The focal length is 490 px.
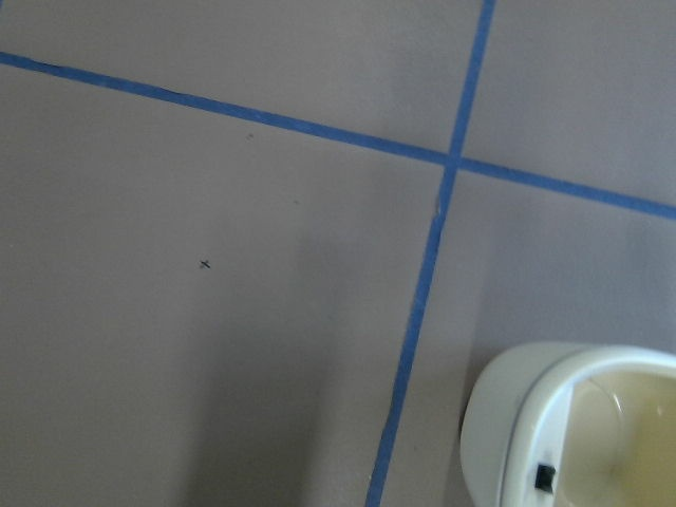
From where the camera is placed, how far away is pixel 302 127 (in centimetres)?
40.8

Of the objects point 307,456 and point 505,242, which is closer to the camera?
point 307,456

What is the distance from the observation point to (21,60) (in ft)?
1.394

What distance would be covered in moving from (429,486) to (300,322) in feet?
0.494

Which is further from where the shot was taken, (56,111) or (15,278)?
(56,111)

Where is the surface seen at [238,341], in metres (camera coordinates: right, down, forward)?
(-0.078, 0.069, 0.375)

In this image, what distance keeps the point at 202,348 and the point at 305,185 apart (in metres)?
0.152

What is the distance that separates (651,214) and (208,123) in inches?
14.43

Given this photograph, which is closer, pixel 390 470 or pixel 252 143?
pixel 390 470

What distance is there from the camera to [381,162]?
15.76 inches

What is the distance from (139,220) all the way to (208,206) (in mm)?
56

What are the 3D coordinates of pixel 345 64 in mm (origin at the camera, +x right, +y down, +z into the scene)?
(6, -160, 419)

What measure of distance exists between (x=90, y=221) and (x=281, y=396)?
0.687 ft

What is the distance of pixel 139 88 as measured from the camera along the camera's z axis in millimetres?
417

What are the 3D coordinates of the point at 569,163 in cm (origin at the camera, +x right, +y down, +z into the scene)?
(18.7, -7.2, 39.6)

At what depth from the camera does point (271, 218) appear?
39.3 cm

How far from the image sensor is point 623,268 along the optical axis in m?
0.379

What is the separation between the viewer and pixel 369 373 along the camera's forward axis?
368 millimetres

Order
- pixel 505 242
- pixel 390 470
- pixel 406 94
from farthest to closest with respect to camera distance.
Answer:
pixel 406 94 → pixel 505 242 → pixel 390 470

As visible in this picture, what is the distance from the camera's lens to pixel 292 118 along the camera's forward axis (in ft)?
1.342

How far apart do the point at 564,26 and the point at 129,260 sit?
41.5 centimetres

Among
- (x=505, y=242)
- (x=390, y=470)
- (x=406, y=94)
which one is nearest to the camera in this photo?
(x=390, y=470)

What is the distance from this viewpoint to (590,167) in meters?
0.395
